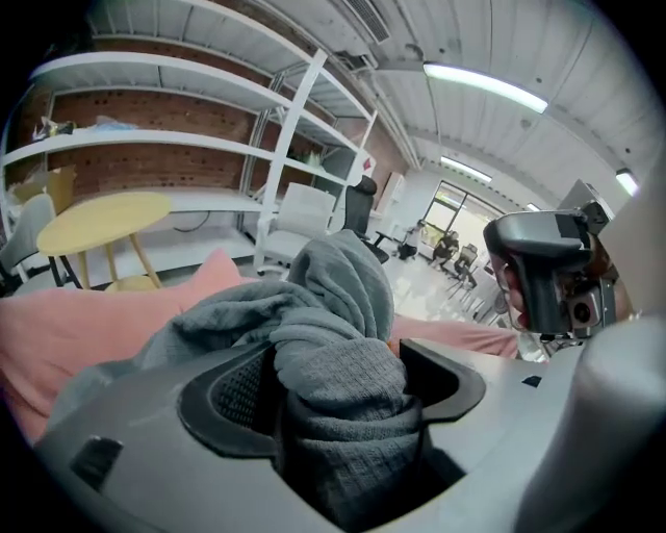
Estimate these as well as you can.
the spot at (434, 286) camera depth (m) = 3.19
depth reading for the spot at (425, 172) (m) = 4.58
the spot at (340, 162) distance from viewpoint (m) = 1.92
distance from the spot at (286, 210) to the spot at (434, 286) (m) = 3.38
